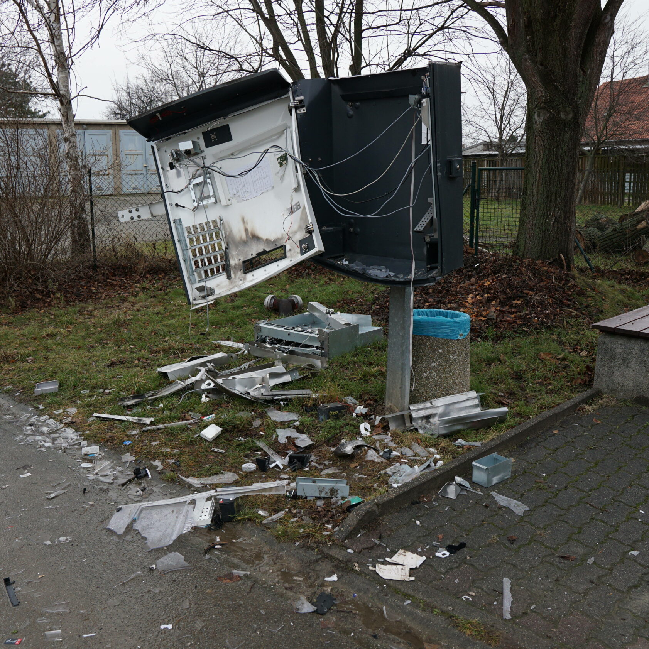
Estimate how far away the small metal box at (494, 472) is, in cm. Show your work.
Endpoints: (472, 477), (512, 461)
Real size ≈ 27.0 cm
Size in pixels = √((512 - 472)² + (477 - 461)²) = 43 px
Focal length ≈ 660 px
Distance = focal length · real size / size in pixels = 660 · 27.0 / 43 = 414.4 cm
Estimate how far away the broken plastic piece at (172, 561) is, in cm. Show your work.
Endpoints: (157, 569), (189, 564)
Real size ≈ 16.6 cm
Size in pixels = √((189 - 157)² + (569 - 564)²) = 32 px
Distance = focal length · real size / size in pixels = 660 · 16.6 / 32 = 342.4 cm
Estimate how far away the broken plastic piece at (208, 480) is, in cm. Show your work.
Endpoints: (182, 480), (238, 476)
Real size ≈ 36.2 cm
Size in pixels = √((238 - 182)² + (480 - 476)²) = 56 px
Distance = focal length · real size / size in pixels = 660 · 36.2 / 56 = 426.6 cm
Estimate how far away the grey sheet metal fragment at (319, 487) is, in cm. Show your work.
Endpoints: (296, 486), (349, 489)
Real size ≈ 31.8 cm
Size in pixels = √((349 - 296)² + (489 - 486)²) = 53 px
Distance = focal length · real size / size in pixels = 660 · 31.8 / 53 = 396.0 cm
